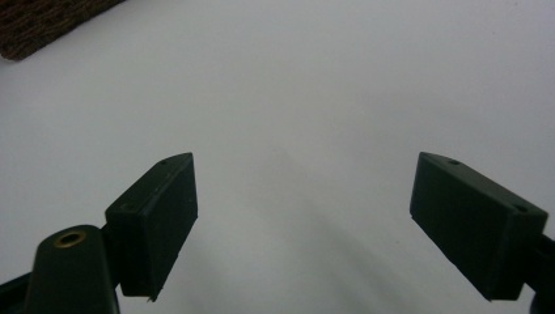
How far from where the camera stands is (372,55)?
224mm

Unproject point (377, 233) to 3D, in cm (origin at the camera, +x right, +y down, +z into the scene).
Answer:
(5.7, 4.3, 16.0)

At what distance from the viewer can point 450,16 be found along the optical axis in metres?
0.231

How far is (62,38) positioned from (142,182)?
1.077ft

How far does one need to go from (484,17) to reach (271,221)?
23.2cm

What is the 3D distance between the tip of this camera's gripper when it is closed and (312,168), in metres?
0.075

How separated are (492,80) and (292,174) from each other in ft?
0.506

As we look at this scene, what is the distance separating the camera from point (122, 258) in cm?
6.7

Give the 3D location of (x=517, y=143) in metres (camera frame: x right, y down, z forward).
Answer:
(0.147, -0.009, 0.171)

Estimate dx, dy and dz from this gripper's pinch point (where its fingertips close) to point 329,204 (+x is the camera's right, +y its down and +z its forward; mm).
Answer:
(23, 20, 60)

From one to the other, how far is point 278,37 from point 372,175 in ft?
0.499

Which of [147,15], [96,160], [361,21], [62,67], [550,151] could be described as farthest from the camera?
[147,15]

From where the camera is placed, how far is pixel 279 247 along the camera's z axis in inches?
6.48

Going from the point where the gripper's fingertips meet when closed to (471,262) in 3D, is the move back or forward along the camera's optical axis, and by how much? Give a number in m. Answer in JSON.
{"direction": "back", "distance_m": 0.037}

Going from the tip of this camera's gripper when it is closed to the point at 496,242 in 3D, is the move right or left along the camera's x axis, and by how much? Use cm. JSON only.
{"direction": "right", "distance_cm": 4.3}

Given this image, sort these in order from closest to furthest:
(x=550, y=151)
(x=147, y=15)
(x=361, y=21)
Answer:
1. (x=550, y=151)
2. (x=361, y=21)
3. (x=147, y=15)

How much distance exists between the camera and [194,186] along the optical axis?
9.9 centimetres

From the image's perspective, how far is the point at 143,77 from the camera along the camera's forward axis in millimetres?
254

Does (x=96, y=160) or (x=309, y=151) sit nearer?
(x=309, y=151)

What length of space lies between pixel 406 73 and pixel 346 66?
0.147 feet

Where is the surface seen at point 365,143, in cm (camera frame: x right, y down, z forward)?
(5.9, -1.0, 18.8)

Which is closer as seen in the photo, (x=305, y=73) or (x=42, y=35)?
(x=305, y=73)

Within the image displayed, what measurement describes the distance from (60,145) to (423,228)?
10.44 inches

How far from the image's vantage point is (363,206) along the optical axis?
0.168m

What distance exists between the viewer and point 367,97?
20.5 cm

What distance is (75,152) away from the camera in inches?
8.83
